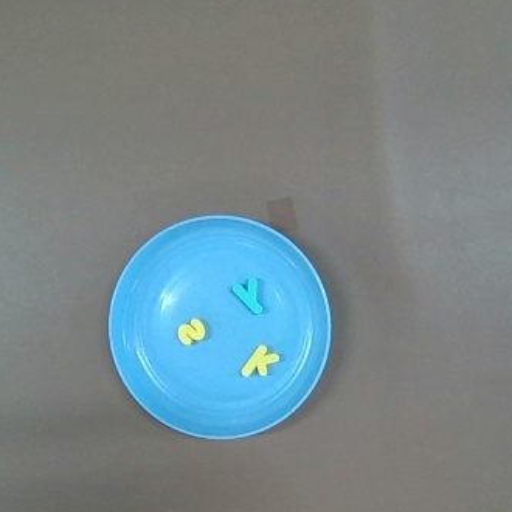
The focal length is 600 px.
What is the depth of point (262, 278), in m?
0.55
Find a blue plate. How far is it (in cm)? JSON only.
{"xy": [180, 278], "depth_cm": 54.8}
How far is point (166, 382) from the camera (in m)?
0.55
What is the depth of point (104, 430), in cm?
56.9
